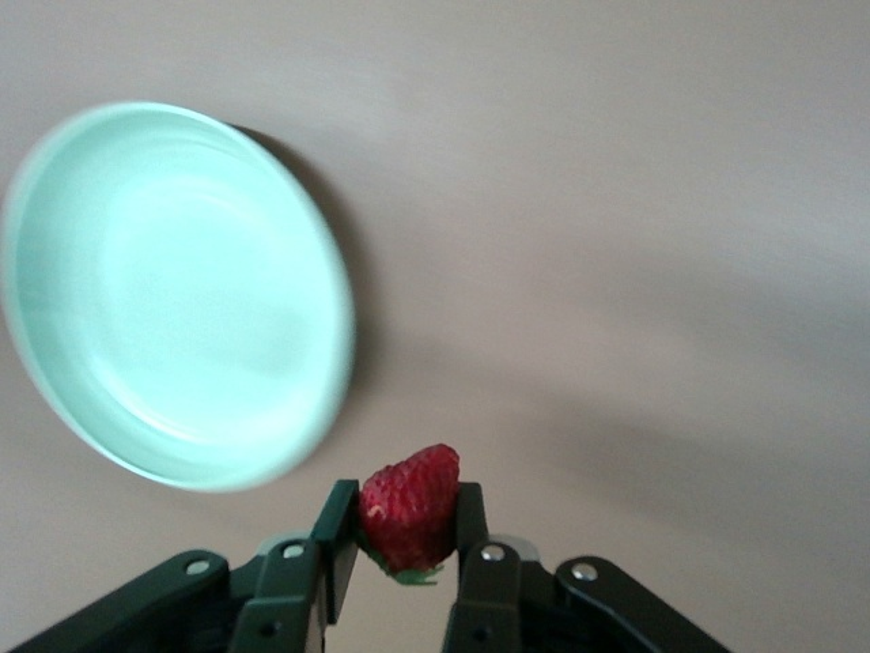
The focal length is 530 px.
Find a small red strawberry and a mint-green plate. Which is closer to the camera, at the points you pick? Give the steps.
Small red strawberry: at (409, 497), depth ≈ 13.6 cm
Mint-green plate: at (177, 291), depth ≈ 28.7 cm
Compare the depths: 13.6 < 28.7
Closer to the camera: small red strawberry
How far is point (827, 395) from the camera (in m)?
0.23
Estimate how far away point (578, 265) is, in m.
0.24
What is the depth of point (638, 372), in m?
0.25
